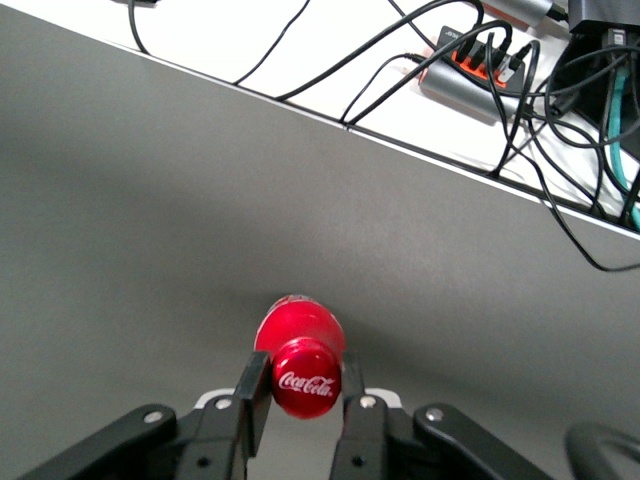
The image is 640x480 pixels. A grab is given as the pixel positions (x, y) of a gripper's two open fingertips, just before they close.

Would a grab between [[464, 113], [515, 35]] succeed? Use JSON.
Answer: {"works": true}

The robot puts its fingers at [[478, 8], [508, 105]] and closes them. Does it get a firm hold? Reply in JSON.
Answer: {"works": false, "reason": "finger_hits_object"}

